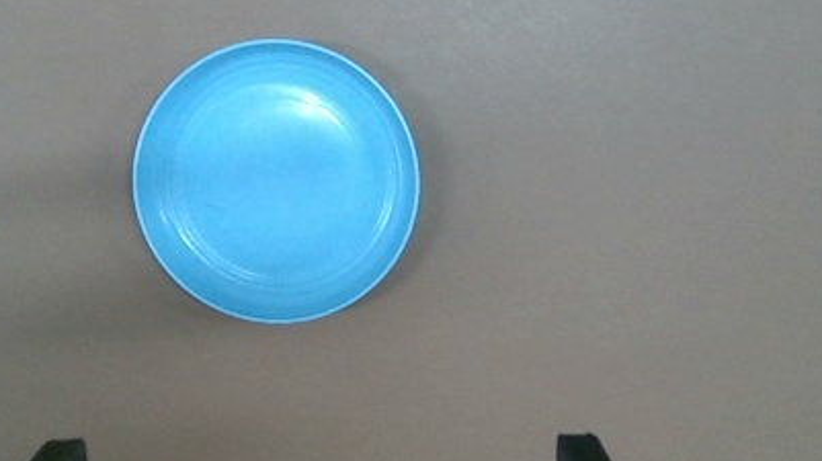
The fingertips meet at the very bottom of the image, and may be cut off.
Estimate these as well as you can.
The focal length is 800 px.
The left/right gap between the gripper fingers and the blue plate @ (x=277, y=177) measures 55 millimetres left.
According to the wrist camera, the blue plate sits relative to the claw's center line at 2 millimetres up.
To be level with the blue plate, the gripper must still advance 400 millimetres.
